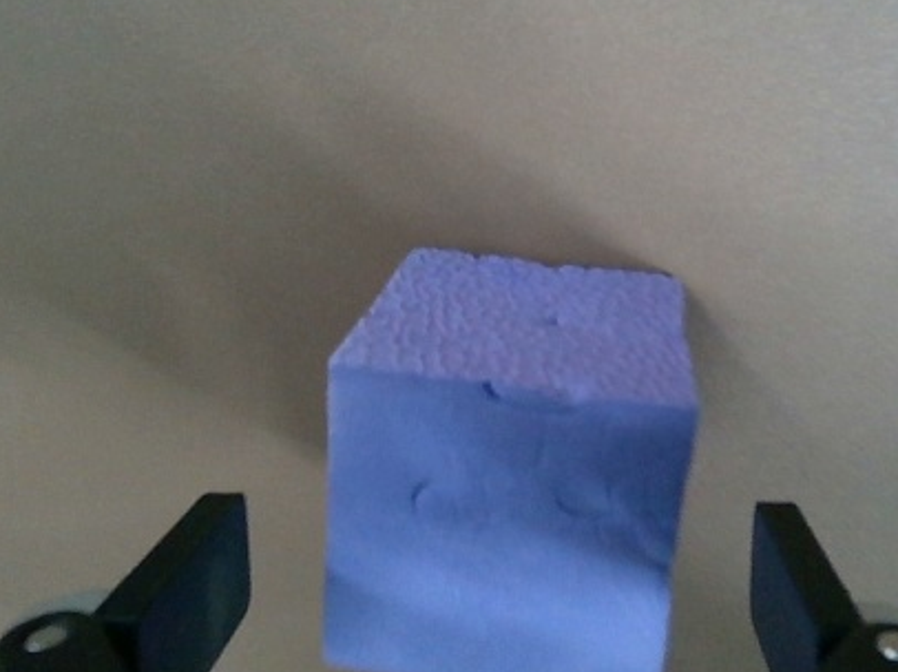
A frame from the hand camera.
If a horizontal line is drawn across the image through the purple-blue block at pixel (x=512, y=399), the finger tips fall below it.
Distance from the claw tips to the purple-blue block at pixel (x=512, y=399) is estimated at 5.4 cm.
